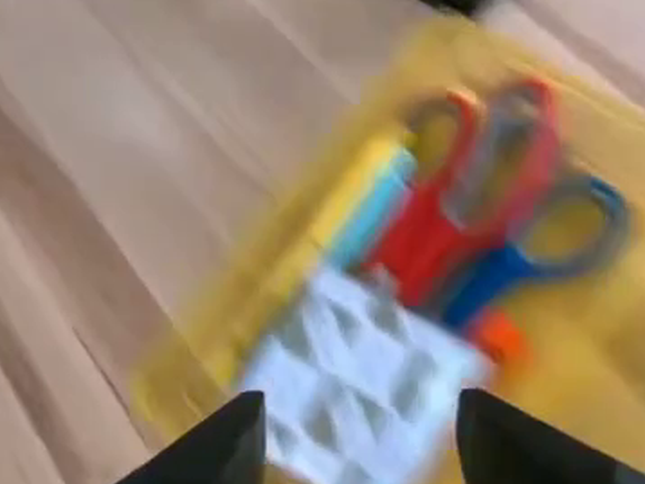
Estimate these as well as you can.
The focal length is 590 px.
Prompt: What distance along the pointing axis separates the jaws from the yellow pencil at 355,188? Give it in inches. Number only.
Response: 6.5

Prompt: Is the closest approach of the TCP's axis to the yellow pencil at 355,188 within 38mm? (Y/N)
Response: Y

